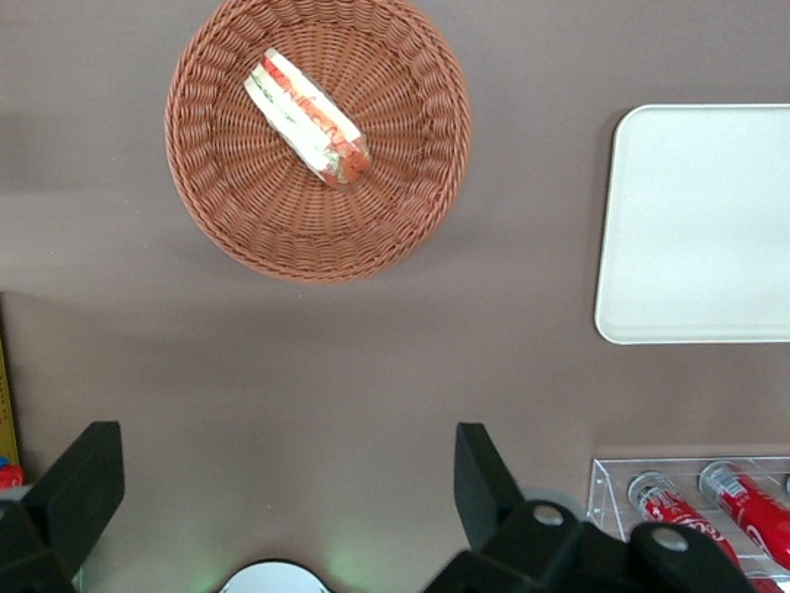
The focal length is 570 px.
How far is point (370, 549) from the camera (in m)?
0.717
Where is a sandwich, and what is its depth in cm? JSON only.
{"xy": [305, 120], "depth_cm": 49.5}
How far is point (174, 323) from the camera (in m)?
0.644
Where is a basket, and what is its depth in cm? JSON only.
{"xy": [216, 184], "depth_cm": 58.7}
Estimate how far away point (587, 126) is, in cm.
59.4
